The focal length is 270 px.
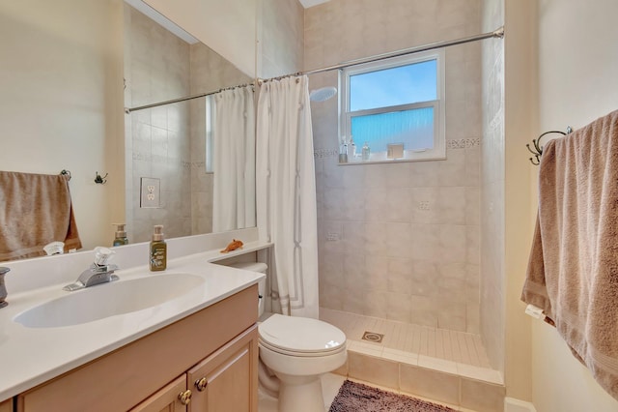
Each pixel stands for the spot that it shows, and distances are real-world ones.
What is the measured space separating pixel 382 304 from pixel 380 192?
94 centimetres

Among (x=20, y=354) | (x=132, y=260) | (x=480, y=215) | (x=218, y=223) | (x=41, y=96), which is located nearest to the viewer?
(x=20, y=354)

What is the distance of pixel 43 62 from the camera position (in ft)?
2.97

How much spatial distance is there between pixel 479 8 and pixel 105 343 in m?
2.80

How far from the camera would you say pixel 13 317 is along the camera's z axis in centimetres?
65

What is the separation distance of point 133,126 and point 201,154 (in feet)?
1.30

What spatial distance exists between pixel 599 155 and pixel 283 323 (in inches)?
56.1

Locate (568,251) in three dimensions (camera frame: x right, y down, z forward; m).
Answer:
(0.79, 0.14, 0.81)

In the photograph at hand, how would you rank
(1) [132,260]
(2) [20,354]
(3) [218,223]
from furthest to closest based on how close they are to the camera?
(3) [218,223] > (1) [132,260] > (2) [20,354]

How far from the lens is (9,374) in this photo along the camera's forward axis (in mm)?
431

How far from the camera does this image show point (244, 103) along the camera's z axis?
6.24 ft

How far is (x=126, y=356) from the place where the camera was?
1.93ft

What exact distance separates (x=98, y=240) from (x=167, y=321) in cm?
66

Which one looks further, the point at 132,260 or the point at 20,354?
the point at 132,260

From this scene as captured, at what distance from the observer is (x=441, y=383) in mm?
1492

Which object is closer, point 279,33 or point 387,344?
point 387,344

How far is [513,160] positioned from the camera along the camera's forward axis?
1.30m

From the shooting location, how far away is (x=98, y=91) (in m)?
1.07

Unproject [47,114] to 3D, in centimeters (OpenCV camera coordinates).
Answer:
(-90, -31, 91)

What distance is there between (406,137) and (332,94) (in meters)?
0.76

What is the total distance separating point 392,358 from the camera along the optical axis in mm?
1614

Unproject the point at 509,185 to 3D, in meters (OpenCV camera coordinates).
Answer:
(0.99, -0.10, 1.31)
